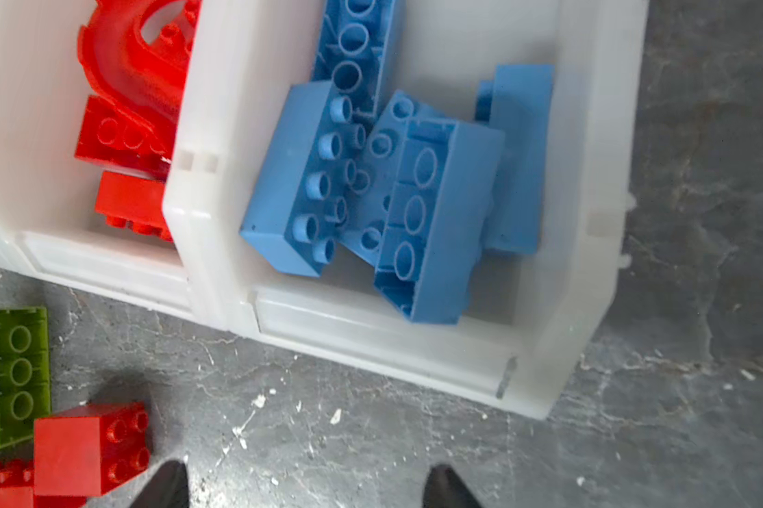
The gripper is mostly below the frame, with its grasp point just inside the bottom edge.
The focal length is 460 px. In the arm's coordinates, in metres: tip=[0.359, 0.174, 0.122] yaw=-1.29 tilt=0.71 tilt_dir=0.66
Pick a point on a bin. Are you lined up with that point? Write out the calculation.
Bin: pixel (375, 333)
Going straight down, the gripper lands at: (394, 397)
Gap right in the image ~ 0.000 m
Gap up in the image ~ 0.026 m
Image right, in the arm's axes = (cos(yaw), sin(yaw)) = (cos(-1.29), sin(-1.29)) = (0.277, -0.961)
Image up, in the arm's axes = (-sin(yaw), cos(yaw)) = (0.961, 0.277)
Move = gap right * image right + gap up * image up = 0.000 * (0.277, -0.961) + 0.026 * (0.961, 0.277) = (0.025, 0.007) m
Goal = tip + move = (0.359, 0.174) + (0.025, 0.007) = (0.384, 0.181) m
Length of the move = sqrt(0.025**2 + 0.007**2) = 0.026 m
Lined up (within 0.02 m)? 0.026 >= 0.02, so no
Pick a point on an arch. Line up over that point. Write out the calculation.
Arch: pixel (135, 24)
Going straight down, the gripper lands at: (394, 397)
Gap right in the image ~ -0.112 m
Gap up in the image ~ 0.157 m
Image right, in the arm's axes = (cos(yaw), sin(yaw)) = (cos(-1.29), sin(-1.29)) = (0.277, -0.961)
Image up, in the arm's axes = (-sin(yaw), cos(yaw)) = (0.961, 0.277)
Move = gap right * image right + gap up * image up = -0.112 * (0.277, -0.961) + 0.157 * (0.961, 0.277) = (0.120, 0.151) m
Goal = tip + move = (0.359, 0.174) + (0.120, 0.151) = (0.479, 0.325) m
Length of the move = sqrt(0.120**2 + 0.151**2) = 0.193 m
Lined up before moving (within 0.02 m)? 0.193 >= 0.02, so no
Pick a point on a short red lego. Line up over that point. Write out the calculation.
Short red lego: pixel (90, 451)
Going straight down, the gripper lands at: (394, 397)
Gap right in the image ~ -0.129 m
Gap up in the image ~ -0.024 m
Image right, in the arm's axes = (cos(yaw), sin(yaw)) = (cos(-1.29), sin(-1.29)) = (0.277, -0.961)
Image up, in the arm's axes = (-sin(yaw), cos(yaw)) = (0.961, 0.277)
Move = gap right * image right + gap up * image up = -0.129 * (0.277, -0.961) + (-0.024) * (0.961, 0.277) = (-0.059, 0.117) m
Goal = tip + move = (0.359, 0.174) + (-0.059, 0.117) = (0.300, 0.291) m
Length of the move = sqrt((-0.059)**2 + 0.117**2) = 0.131 m
Lined up before moving (within 0.02 m)? 0.131 >= 0.02, so no
